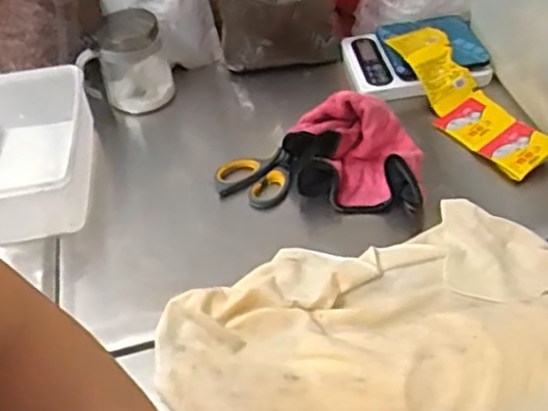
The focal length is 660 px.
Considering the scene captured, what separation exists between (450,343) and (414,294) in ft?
0.254

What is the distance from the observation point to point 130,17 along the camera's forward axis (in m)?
0.870

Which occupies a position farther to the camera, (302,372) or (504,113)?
(504,113)

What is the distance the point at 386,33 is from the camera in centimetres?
89.3

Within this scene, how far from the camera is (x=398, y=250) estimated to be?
0.644 meters

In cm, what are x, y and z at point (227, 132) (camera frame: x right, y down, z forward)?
(-6.2, -9.9, 89.9)

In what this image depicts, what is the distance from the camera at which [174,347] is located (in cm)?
60.7

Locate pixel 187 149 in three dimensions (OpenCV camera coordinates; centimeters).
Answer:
(-11.5, -7.5, 89.6)

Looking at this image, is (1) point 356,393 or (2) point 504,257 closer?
(1) point 356,393

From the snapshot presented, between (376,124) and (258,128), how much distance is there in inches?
8.52

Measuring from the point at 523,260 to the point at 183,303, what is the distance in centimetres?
32.1

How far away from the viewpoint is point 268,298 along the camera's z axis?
610mm

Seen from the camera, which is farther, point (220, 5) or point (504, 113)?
point (220, 5)

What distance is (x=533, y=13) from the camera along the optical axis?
2.284ft

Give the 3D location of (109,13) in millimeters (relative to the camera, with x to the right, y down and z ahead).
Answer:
(-213, -249, 876)

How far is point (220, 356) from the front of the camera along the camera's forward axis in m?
0.584

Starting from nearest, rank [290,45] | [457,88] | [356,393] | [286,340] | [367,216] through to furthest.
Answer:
[356,393], [286,340], [367,216], [457,88], [290,45]

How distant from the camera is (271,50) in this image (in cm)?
89.9

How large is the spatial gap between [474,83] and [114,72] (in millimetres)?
460

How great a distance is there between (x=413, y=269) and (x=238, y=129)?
36.6 centimetres

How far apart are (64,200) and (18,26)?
264 mm

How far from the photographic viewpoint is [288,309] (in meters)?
0.603

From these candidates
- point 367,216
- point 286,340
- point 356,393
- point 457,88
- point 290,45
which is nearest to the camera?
point 356,393
